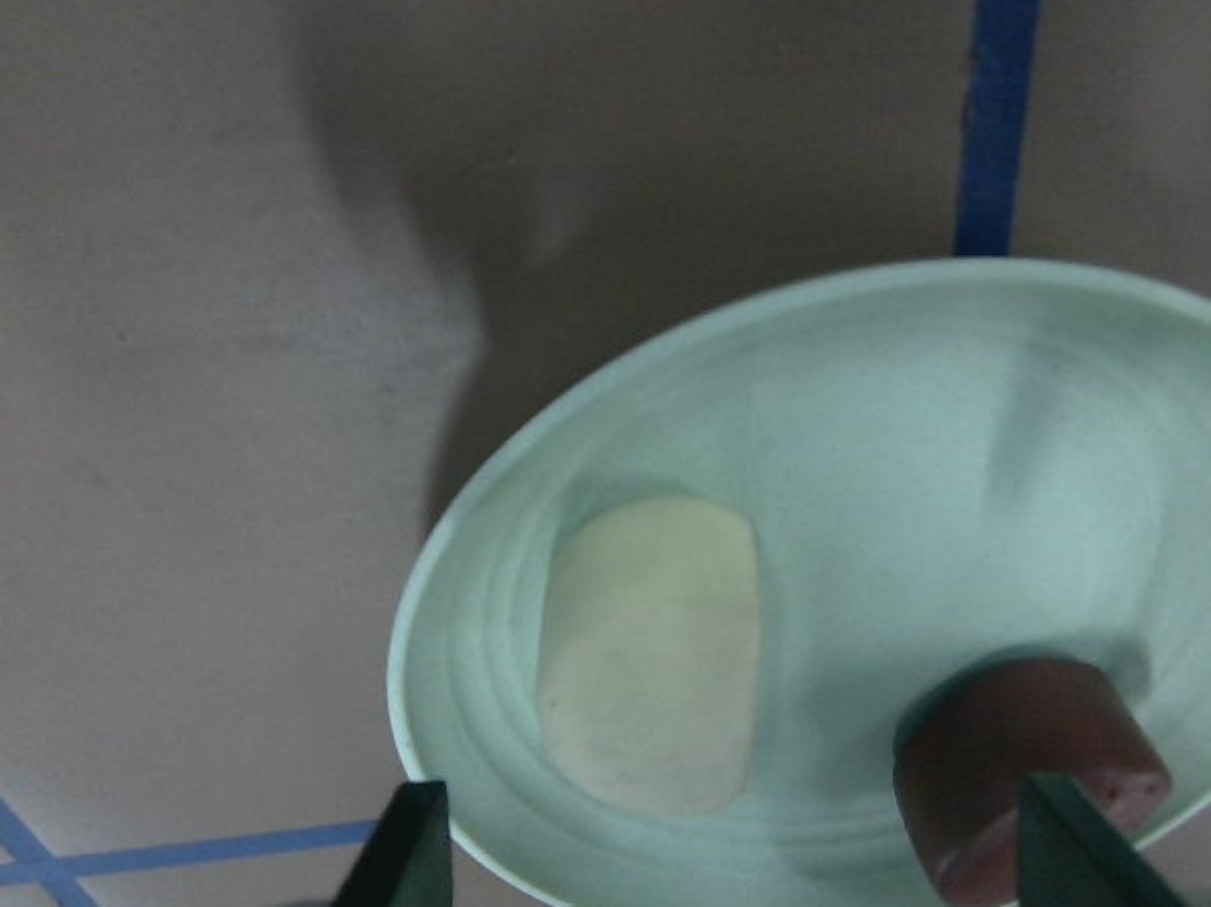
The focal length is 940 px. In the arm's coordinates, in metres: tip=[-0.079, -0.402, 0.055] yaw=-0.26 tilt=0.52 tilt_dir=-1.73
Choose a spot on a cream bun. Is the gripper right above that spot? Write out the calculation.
Cream bun: at (654, 654)
Going straight down, the gripper lands at: (716, 723)
Gap right in the picture ≈ -0.011 m
Gap up in the picture ≈ 0.015 m
Picture right, in the arm's axes = (cos(yaw), sin(yaw)) = (cos(-0.26), sin(-0.26)) = (0.966, -0.257)
Picture up, in the arm's axes = (-sin(yaw), cos(yaw)) = (0.257, 0.966)
Move = gap right × picture right + gap up × picture up = -0.011 × (0.966, -0.257) + 0.015 × (0.257, 0.966) = (-0.007, 0.017) m
New position = tip + move = (-0.079, -0.402) + (-0.007, 0.017) = (-0.086, -0.385) m
Distance to move = √((-0.007)² + 0.017²) = 0.018 m
Lined up (within 0.02 m)? 0.018 < 0.02, so yes
